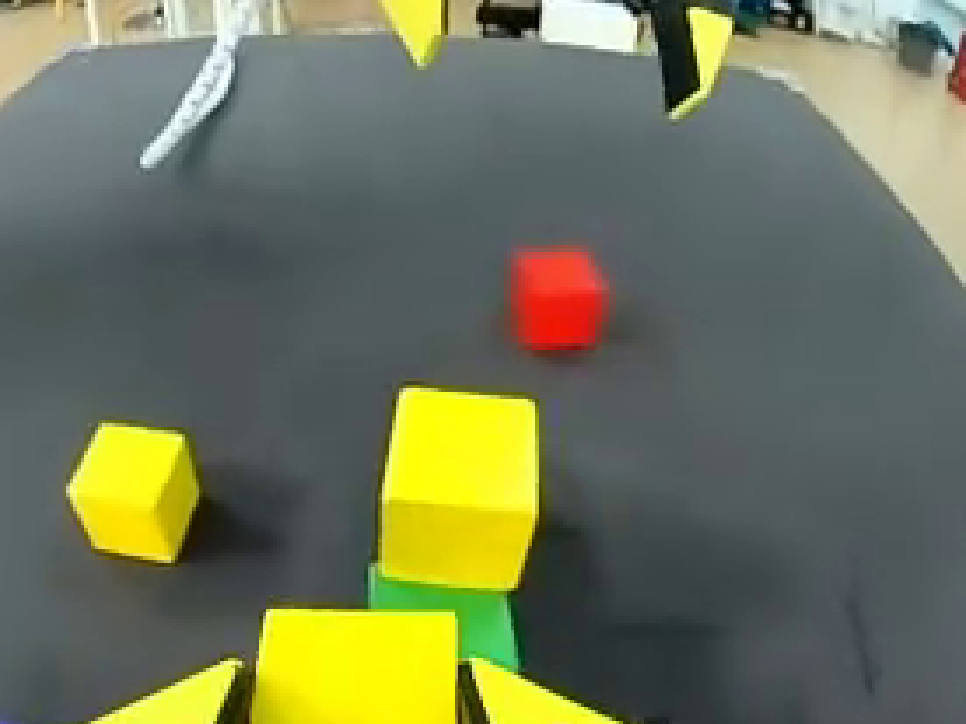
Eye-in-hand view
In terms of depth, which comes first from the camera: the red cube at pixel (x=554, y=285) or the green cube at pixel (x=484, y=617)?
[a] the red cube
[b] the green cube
b
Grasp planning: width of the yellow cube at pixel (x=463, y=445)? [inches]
1.1 inches.
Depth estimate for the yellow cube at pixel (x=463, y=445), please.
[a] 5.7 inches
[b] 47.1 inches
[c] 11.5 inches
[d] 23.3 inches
a
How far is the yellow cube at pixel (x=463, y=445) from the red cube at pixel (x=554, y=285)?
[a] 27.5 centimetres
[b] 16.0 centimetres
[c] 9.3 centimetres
b
